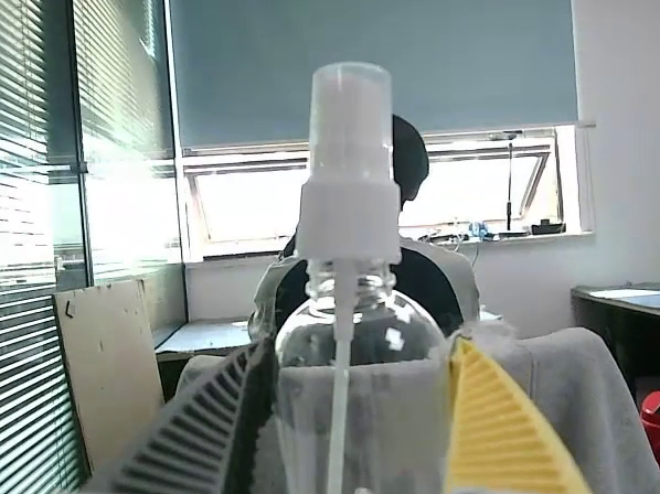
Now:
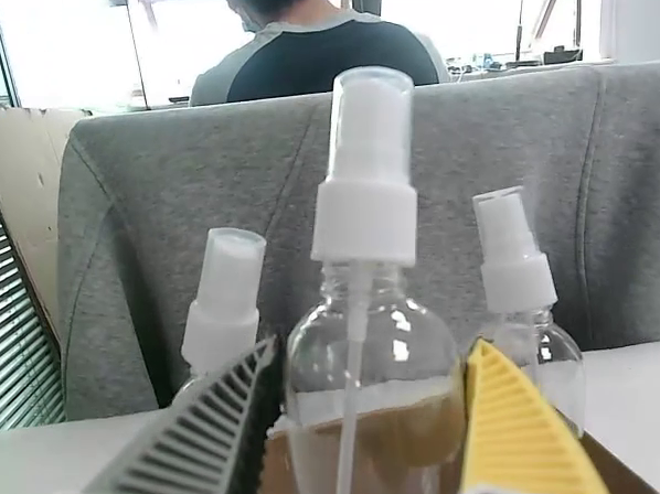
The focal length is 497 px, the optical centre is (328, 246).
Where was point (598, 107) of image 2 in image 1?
[537, 362]
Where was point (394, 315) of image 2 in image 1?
moved
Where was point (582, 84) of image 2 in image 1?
[524, 348]
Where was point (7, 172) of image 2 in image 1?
[77, 342]
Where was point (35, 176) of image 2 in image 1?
[97, 344]
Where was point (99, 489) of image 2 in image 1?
on the gripper
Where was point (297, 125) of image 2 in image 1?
hidden
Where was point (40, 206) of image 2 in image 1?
[97, 370]
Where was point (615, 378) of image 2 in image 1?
out of view
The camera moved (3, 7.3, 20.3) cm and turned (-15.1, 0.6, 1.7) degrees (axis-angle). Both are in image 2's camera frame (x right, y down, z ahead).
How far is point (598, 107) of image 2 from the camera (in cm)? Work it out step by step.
Same point in image 1: (537, 362)
Lens distortion: small
Without the rotation = (537, 362) rotated by (15.1, -0.6, -1.7) degrees = (527, 223)
Disparity in y = 223 - 107 = 116 px
Pixels from centre = 223 - 246 = -23 px
Depth = (focal length * move down - pixels from centre * move ahead) / disparity = (497 * 7.3 - (-23) * 20.3) / 116 = (3628.1 - (-466.9)) / 116 = 4095 / 116 = 35.3 cm
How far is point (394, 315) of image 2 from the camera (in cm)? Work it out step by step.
Same point in image 1: it moved, so can't triangulate
Depth ~ 10.9 cm
